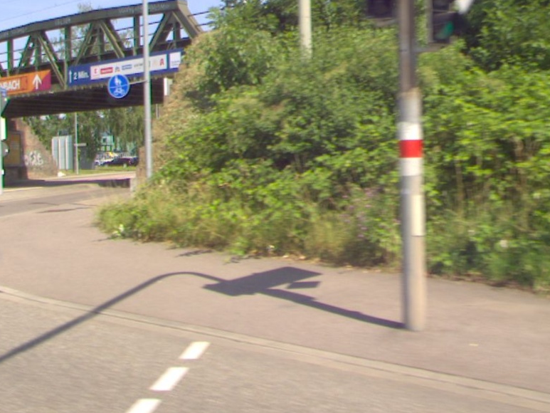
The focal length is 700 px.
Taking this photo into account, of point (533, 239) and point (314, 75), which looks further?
point (314, 75)

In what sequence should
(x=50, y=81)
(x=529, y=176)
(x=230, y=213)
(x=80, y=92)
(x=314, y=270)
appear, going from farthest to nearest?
(x=80, y=92) → (x=50, y=81) → (x=230, y=213) → (x=314, y=270) → (x=529, y=176)

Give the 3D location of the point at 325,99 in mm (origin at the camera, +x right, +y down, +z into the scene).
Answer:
(806, -1613, 10811)

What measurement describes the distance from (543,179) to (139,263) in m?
5.64

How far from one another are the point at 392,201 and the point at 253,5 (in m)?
11.2

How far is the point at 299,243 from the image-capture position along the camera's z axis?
33.0 ft

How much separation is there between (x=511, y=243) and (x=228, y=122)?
21.3ft

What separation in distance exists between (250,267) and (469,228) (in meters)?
2.99

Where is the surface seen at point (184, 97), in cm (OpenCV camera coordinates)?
(-300, -352, 2371)

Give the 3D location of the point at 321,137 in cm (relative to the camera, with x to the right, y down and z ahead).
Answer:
(77, -106, 1113)

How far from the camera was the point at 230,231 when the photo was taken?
1071 centimetres

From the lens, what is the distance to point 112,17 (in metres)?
35.8

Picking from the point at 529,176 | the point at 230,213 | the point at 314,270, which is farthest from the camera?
the point at 230,213

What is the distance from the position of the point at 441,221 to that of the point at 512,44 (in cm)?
598

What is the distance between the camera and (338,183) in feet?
33.9

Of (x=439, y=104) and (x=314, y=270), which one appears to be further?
(x=439, y=104)

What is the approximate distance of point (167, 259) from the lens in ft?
33.8

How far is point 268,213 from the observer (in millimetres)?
9717

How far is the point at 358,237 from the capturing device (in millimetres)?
9414

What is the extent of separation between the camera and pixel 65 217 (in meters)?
17.7

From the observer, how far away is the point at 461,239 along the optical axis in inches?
328

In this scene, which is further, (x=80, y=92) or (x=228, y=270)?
(x=80, y=92)

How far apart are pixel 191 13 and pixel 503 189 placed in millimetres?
26109
